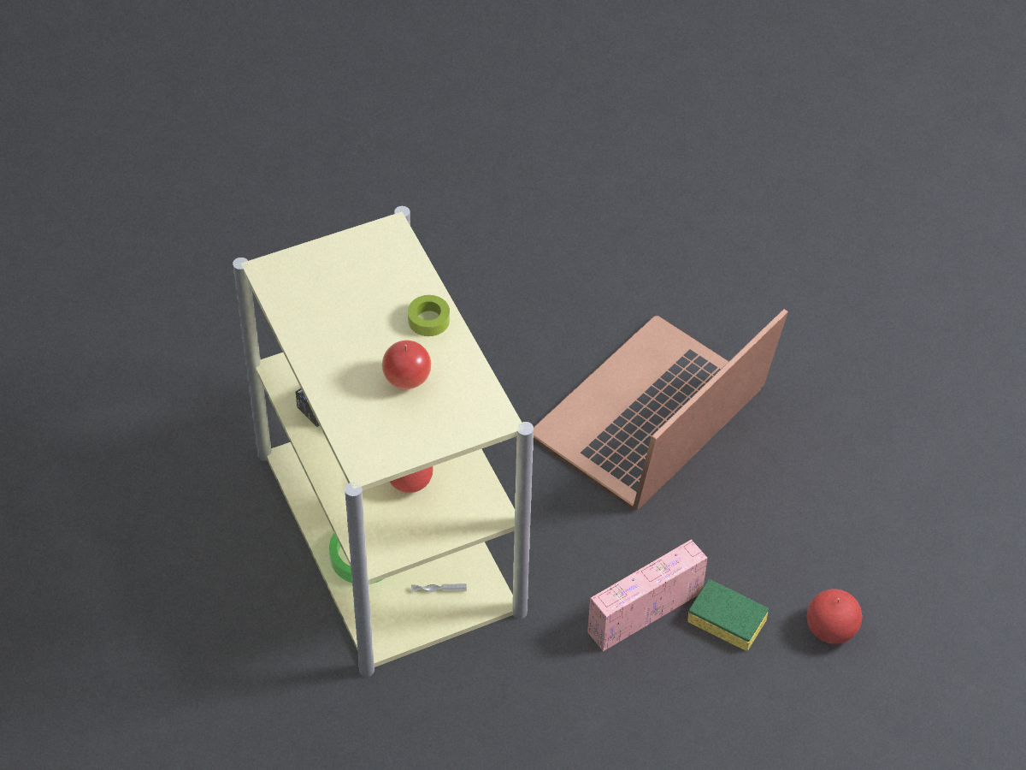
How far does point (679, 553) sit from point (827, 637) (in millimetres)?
234

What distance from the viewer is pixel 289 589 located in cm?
312.9

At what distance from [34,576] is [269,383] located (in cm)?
44.0

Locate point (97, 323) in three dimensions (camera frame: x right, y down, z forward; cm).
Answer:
(-64.4, -9.5, 342.6)

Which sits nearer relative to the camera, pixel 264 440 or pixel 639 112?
pixel 264 440

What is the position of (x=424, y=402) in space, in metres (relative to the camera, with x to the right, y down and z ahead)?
(-0.112, 0.022, 2.797)

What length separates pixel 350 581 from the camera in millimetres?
3123

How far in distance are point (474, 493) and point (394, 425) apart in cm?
23.6

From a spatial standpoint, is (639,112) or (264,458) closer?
(264,458)

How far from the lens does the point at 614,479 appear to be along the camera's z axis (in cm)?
324.1

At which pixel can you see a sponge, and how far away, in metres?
(728,614), 3.077 metres

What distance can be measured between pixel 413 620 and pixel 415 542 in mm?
210

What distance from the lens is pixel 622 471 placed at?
324.9cm

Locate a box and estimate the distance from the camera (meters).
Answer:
(646,595), 3.031 meters

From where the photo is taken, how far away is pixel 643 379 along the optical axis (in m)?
3.357

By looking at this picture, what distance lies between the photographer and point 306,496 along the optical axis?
126.64 inches

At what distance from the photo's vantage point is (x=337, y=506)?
295.1 centimetres

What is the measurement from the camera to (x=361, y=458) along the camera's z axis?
2742mm

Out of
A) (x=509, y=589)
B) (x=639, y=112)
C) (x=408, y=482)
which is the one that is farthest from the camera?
(x=639, y=112)
